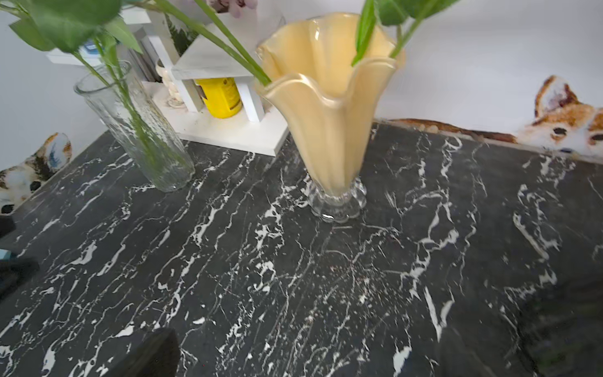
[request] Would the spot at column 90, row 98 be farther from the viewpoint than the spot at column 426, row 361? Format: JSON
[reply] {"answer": true}
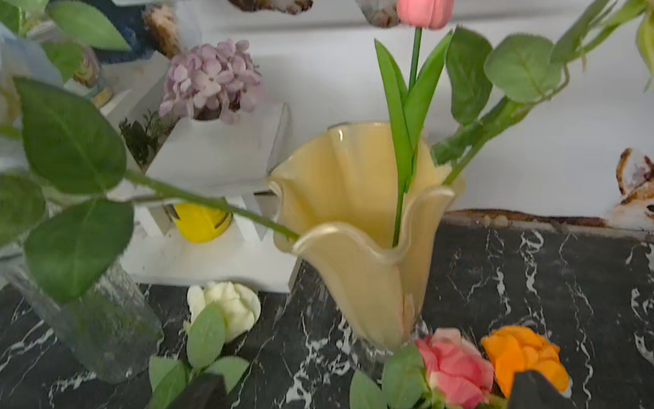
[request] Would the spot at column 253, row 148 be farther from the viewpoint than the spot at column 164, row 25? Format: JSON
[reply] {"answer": false}
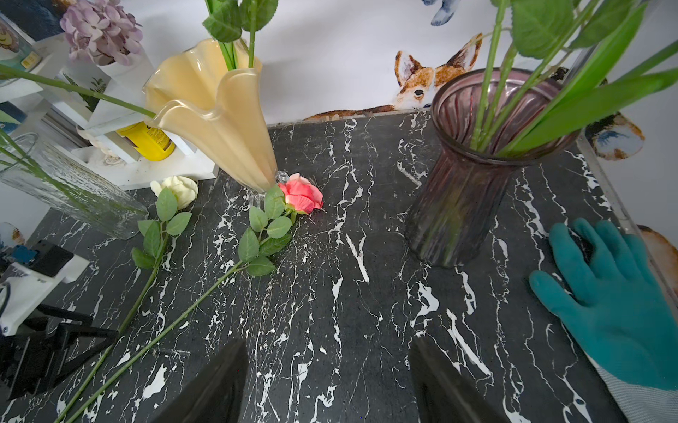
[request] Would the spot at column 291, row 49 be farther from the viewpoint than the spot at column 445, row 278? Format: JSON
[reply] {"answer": true}
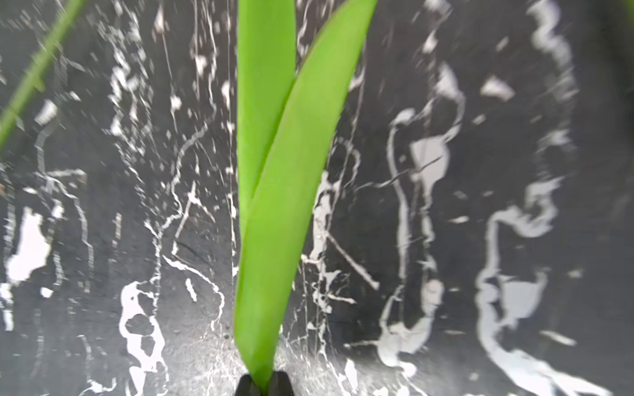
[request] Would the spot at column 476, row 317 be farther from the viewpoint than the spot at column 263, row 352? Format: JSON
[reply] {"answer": true}
